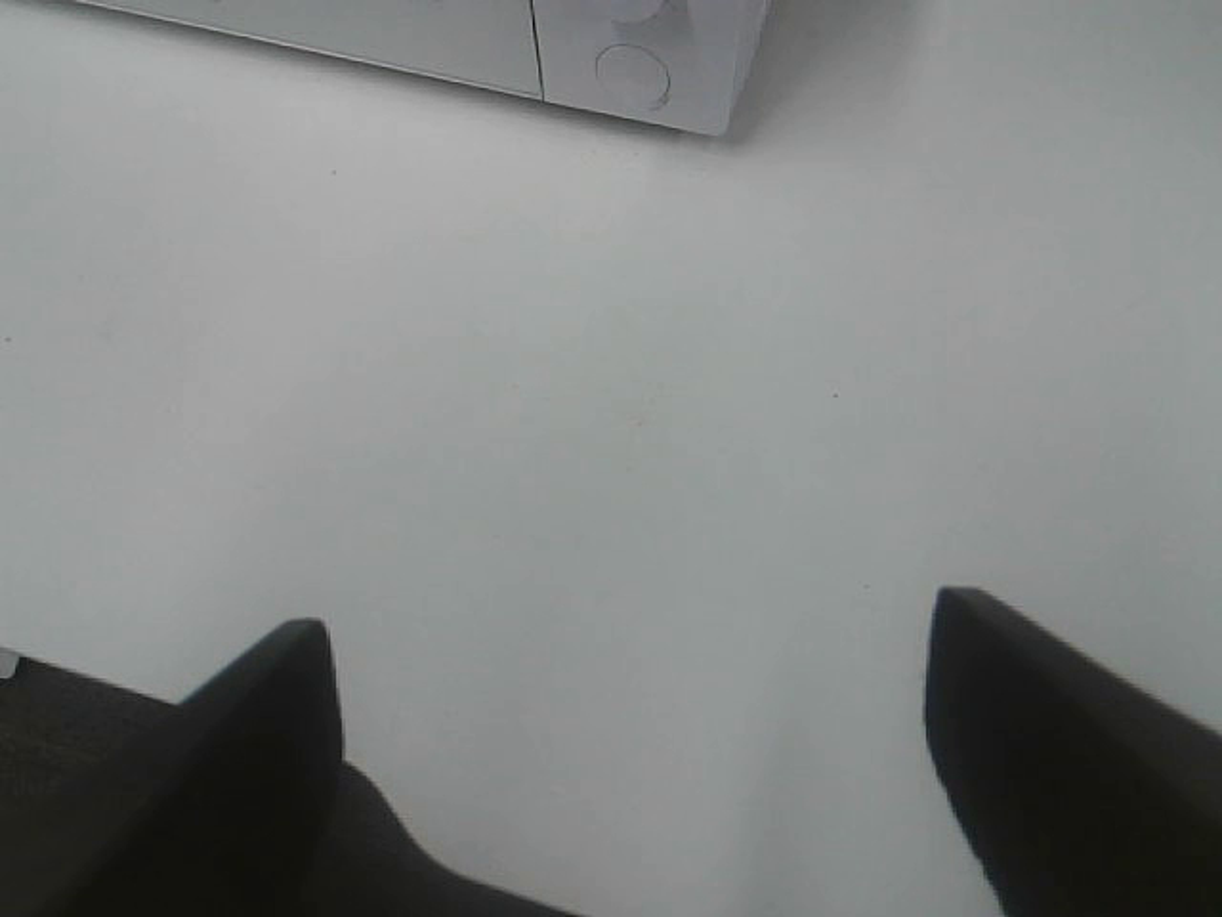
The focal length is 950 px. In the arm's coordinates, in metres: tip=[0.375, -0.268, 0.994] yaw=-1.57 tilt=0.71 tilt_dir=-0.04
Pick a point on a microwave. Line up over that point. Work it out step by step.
Microwave: at (659, 62)
Spot straight below the gripper: (572, 737)
Gap right in the image ≈ 0.035 m
Gap up in the image ≈ 0.288 m
Image right, in the arm's axes = (cos(yaw), sin(yaw)) = (cos(-1.57), sin(-1.57)) = (0.001, -1.000)
Image up, in the arm's axes = (-sin(yaw), cos(yaw)) = (1.000, 0.001)
Move = gap right × image right + gap up × image up = 0.035 × (0.001, -1.000) + 0.288 × (1.000, 0.001) = (0.288, -0.035) m
Target = tip + move = (0.375, -0.268) + (0.288, -0.035) = (0.663, -0.303) m
Length of the move = √(0.288² + (-0.035)²) = 0.290 m
Lined up before moving (within 0.02 m)? 0.290 ≥ 0.02, so no
